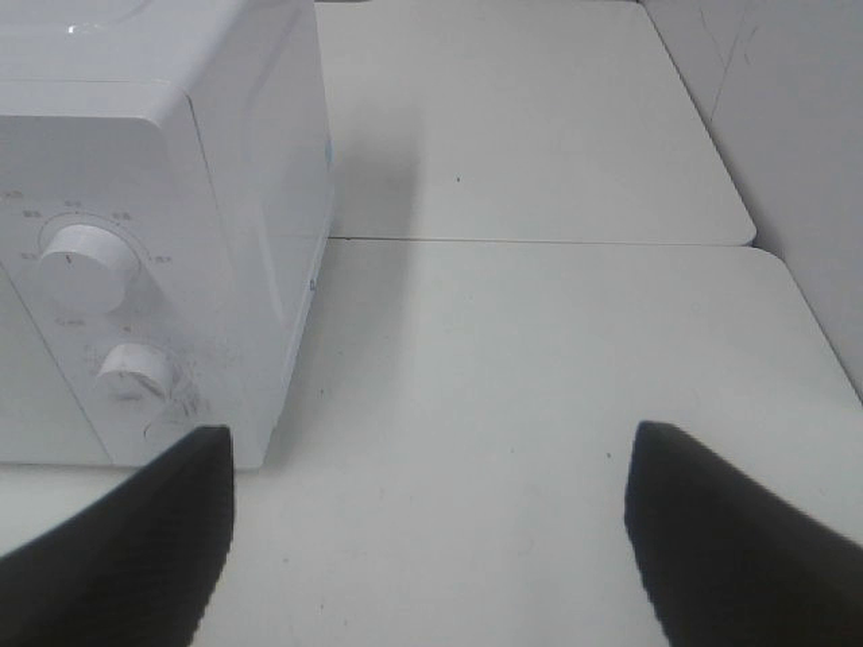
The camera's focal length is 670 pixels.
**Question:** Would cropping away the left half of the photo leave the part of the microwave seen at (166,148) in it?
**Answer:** no

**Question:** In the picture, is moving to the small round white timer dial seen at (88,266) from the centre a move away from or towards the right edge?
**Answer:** away from

